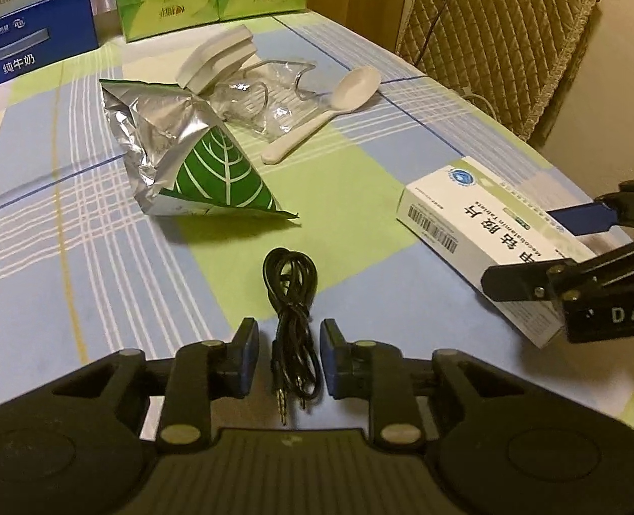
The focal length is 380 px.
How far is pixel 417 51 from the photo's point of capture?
79.3 cm

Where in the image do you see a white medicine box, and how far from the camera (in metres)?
[471, 211], 0.204 metres

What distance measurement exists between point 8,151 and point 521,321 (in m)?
0.407

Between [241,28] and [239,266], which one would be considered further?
[241,28]

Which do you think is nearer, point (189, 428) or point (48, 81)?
point (189, 428)

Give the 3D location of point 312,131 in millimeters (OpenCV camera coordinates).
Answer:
(-3, -97, 281)

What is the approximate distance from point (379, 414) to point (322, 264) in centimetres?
13.9

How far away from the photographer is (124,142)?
0.228 meters

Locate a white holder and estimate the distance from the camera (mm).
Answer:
(219,55), 259 mm

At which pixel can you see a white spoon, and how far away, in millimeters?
(335, 106), 311 millimeters

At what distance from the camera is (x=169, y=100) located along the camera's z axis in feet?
0.721

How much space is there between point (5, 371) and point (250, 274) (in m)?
0.149

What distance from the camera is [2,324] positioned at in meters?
0.155

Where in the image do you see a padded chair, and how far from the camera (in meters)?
(496, 15), 0.590 meters

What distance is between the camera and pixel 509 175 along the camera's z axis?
0.914 feet

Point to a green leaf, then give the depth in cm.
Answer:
(194, 156), 19.0 cm

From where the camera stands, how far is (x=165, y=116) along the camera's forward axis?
0.709 ft

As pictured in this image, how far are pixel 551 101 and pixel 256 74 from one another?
674 mm

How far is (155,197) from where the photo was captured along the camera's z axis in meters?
0.175

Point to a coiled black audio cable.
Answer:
(292, 277)

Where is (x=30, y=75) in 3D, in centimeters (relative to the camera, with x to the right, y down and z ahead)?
(-35.3, -22.2, 32.3)

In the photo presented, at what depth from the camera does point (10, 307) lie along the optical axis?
0.533 feet
